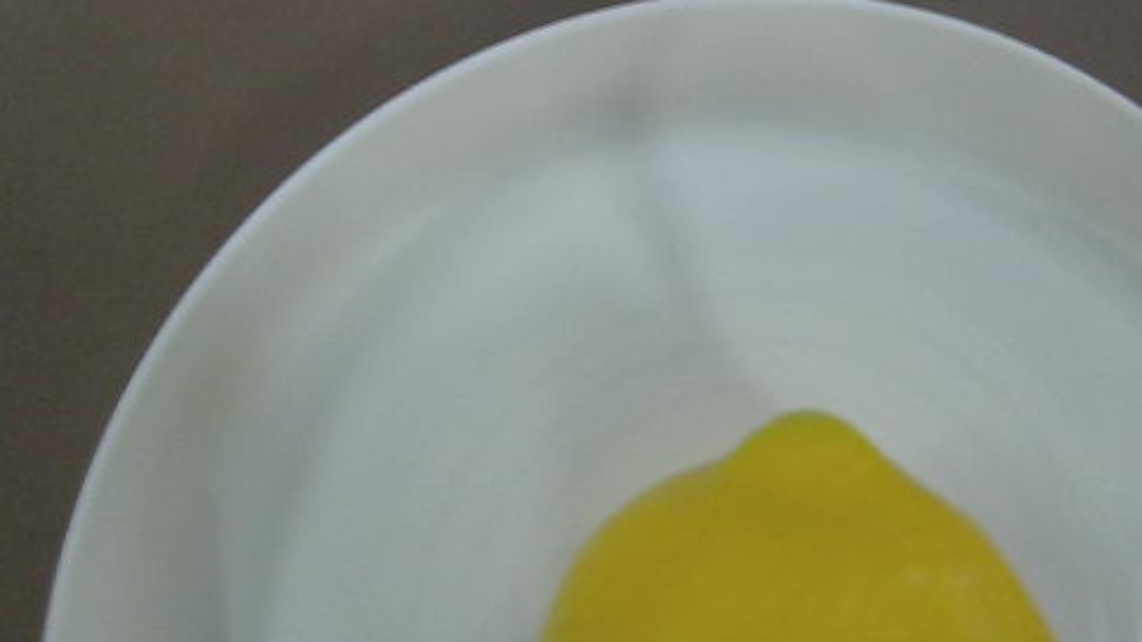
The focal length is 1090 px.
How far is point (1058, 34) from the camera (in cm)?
18.2
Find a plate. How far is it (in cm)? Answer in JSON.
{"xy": [418, 331], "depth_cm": 16.0}
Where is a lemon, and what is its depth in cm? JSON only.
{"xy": [805, 614], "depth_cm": 13.8}
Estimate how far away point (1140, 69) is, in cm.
18.3
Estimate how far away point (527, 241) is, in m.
0.16
